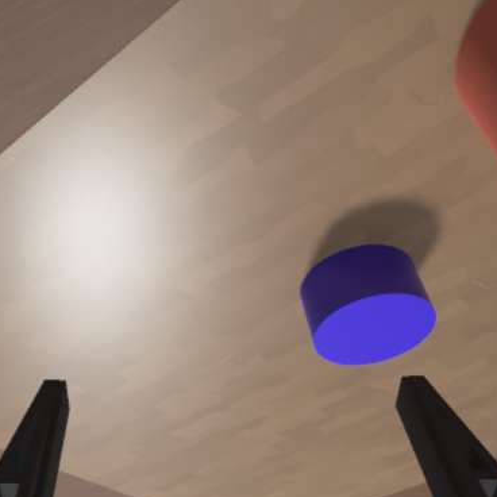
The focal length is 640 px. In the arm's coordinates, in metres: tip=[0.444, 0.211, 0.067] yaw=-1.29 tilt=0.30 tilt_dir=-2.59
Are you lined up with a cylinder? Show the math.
Cylinder: at (366, 305)
Where the gripper would land: (191, 150)
Error right in the image ≈ 0.055 m
Error up in the image ≈ -0.051 m
Image right, in the arm's axes = (cos(yaw), sin(yaw)) = (cos(-1.29), sin(-1.29)) = (0.277, -0.961)
Image up, in the arm's axes = (-sin(yaw), cos(yaw)) = (0.961, 0.277)
Move = error right × image right + error up × image up = 0.055 × (0.277, -0.961) + (-0.051) × (0.961, 0.277) = (-0.034, -0.067) m
Target = tip + move = (0.444, 0.211) + (-0.034, -0.067) = (0.410, 0.144) m
Length of the move = √((-0.034)² + (-0.067)²) = 0.075 m
Lined up (within 0.02 m)? 0.075 ≥ 0.02, so no
